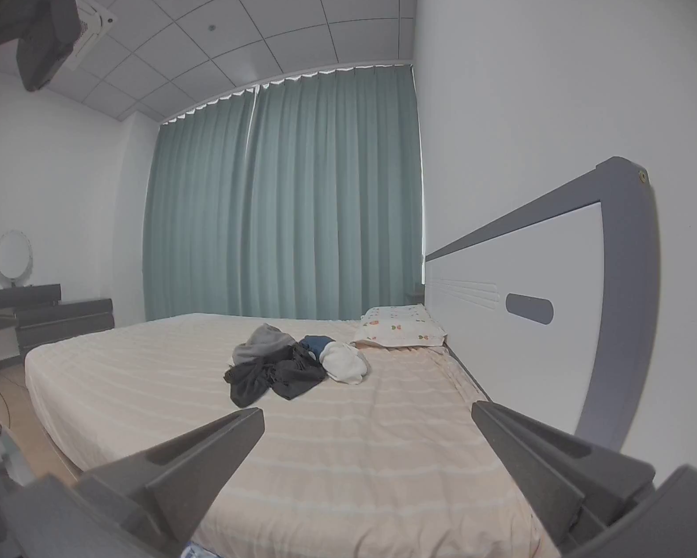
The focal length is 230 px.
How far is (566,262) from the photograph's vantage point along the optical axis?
0.24 metres

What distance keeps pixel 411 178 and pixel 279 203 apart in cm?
121.1

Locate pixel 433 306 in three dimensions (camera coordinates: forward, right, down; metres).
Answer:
(1.169, 0.458, 0.147)

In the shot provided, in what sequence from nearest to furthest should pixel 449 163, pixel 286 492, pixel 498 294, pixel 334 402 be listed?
pixel 286 492, pixel 498 294, pixel 334 402, pixel 449 163

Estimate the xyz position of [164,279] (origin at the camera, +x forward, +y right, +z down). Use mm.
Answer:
(2349, -2220, -21)

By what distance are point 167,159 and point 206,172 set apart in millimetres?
861

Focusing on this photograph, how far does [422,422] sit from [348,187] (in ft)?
6.20

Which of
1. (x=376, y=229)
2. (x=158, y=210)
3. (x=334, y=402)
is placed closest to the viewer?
(x=334, y=402)

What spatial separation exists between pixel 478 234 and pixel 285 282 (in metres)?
1.75

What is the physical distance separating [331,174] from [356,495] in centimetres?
213.0

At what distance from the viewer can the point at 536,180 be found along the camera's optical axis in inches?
11.99

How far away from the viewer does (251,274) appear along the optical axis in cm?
212.4

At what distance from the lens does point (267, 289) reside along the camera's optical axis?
209.6 centimetres

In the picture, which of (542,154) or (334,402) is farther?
(334,402)

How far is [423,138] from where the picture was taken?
159.3 centimetres

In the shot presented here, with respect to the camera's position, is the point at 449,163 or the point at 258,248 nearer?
the point at 449,163

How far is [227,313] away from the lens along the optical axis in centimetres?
215.2

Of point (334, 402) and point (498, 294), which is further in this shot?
point (334, 402)

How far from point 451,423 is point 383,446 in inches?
6.60

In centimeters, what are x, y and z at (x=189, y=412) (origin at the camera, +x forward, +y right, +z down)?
(45.0, -40.2, 32.3)

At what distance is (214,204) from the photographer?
219.4cm

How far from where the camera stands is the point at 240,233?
2.10 meters

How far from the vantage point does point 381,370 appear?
73.5 centimetres
